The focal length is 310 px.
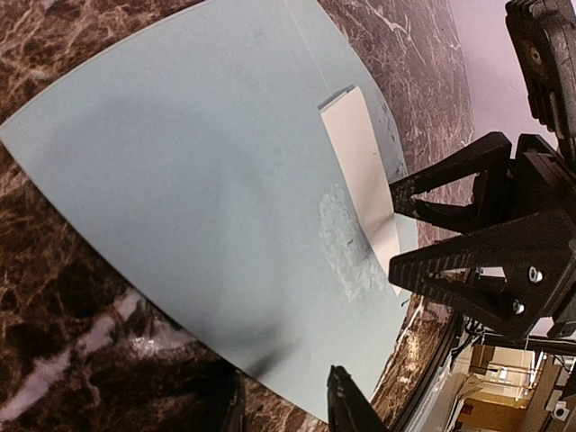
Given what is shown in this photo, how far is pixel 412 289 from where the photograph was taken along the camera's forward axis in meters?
0.13

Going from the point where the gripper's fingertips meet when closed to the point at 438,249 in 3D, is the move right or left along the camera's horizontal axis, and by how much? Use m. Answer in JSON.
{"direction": "right", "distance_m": 0.061}

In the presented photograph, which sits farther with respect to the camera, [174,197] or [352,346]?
[352,346]

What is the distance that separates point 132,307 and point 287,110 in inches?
3.18

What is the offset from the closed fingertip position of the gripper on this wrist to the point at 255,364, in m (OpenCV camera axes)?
(-0.011, -0.003, 0.007)

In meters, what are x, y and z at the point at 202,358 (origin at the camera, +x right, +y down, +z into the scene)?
(-0.023, 0.043, 0.085)

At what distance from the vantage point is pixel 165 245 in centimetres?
7.5

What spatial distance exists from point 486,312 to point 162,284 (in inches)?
5.23

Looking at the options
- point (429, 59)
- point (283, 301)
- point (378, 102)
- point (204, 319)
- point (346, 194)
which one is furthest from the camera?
point (429, 59)

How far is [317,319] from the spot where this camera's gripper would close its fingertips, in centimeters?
3.5

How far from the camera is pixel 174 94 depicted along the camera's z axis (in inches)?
2.91

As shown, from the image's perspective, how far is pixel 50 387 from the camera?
2.01 inches

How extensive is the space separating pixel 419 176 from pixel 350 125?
0.05 meters

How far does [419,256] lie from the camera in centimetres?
11.7

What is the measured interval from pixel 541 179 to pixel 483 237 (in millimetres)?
46

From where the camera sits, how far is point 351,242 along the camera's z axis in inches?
5.44

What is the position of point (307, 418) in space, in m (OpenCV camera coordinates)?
(0.013, 0.096, 0.125)

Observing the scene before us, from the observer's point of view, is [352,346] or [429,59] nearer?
[352,346]

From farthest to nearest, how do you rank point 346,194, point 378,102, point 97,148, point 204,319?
1. point 378,102
2. point 346,194
3. point 204,319
4. point 97,148

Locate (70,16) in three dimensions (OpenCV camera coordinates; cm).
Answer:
(-5.0, -4.8, 5.1)

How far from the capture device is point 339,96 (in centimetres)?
13.0

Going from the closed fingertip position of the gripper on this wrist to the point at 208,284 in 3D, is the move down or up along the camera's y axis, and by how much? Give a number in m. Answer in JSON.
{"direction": "up", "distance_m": 0.035}

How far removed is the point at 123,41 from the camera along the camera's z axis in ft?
0.20

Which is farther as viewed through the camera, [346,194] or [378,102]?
[378,102]

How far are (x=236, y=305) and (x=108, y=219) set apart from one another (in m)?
0.05

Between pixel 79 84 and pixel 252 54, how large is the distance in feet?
0.19

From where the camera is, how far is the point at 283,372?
10.9 cm
